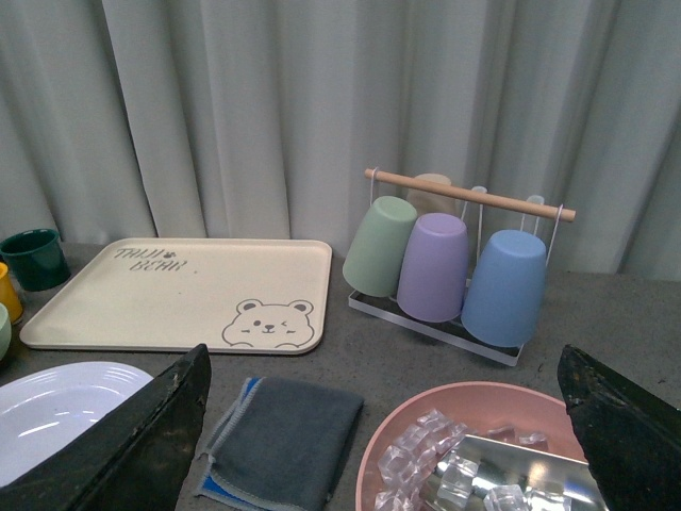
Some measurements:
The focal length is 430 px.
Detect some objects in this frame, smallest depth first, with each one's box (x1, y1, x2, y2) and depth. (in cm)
- clear plastic ice cube: [437, 456, 478, 509]; 28.6 cm
- clear plastic ice cube: [378, 445, 418, 488]; 30.1 cm
- clear plastic ice cube: [394, 424, 434, 457]; 31.4 cm
- clear plastic ice cube: [517, 431, 548, 451]; 32.1 cm
- clear plastic ice cube: [435, 423, 476, 455]; 32.1 cm
- clear plastic ice cube: [485, 424, 516, 443]; 33.0 cm
- pink bowl: [355, 381, 585, 511]; 33.8 cm
- dark gray cloth: [197, 377, 364, 511]; 38.0 cm
- white plate: [0, 362, 152, 487]; 41.3 cm
- blue cup: [461, 230, 546, 347]; 41.8 cm
- purple cup: [397, 213, 468, 323]; 44.5 cm
- green cup: [343, 196, 417, 297]; 49.8 cm
- cup drying rack: [348, 168, 576, 366]; 51.4 cm
- yellow mug: [0, 263, 23, 324]; 55.5 cm
- green cup: [0, 229, 70, 292]; 60.3 cm
- cream bear tray: [20, 238, 332, 355]; 60.8 cm

